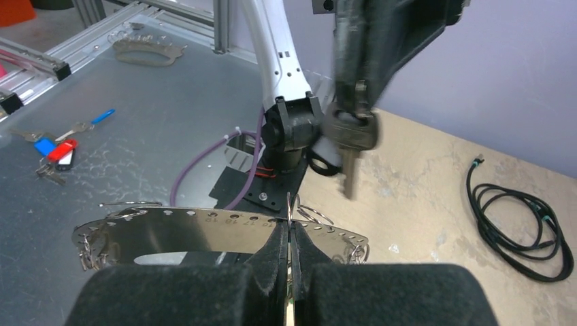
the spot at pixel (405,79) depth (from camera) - 65.0 cm
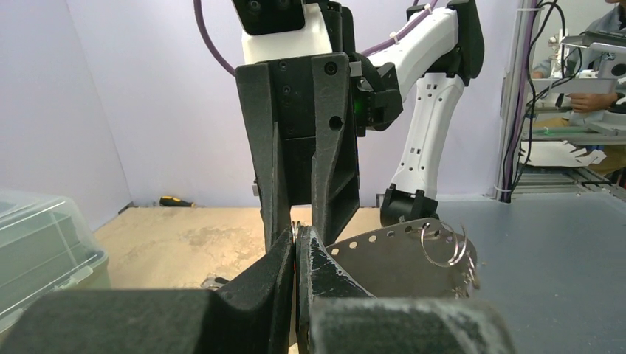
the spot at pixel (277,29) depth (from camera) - 19.9 cm
